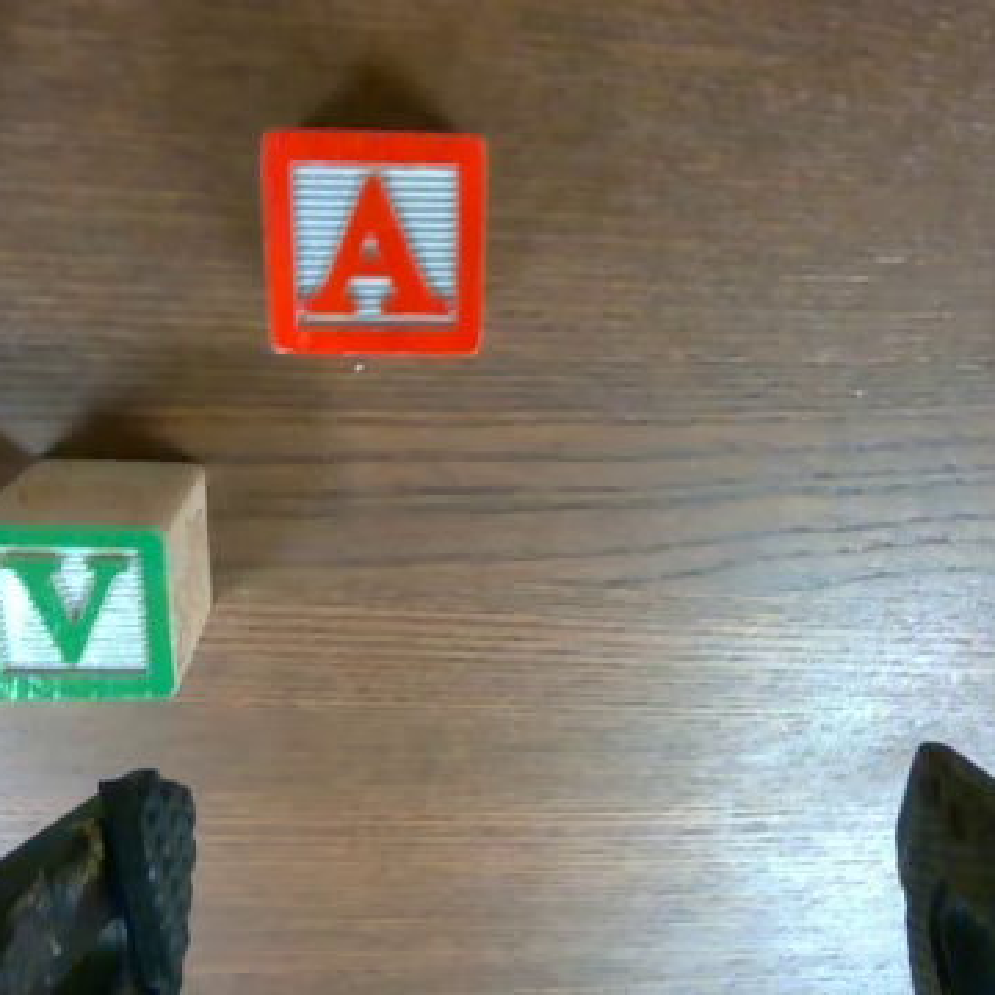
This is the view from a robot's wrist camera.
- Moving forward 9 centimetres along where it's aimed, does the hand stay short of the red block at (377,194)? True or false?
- false
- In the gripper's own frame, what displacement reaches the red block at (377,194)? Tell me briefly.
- You'd move 0.7 inches left, 2.2 inches up and 2.2 inches forward.
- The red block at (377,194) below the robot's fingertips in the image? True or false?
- False.
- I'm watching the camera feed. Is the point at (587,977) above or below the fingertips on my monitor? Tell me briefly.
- The point at (587,977) appears below the fingertips in the photo.
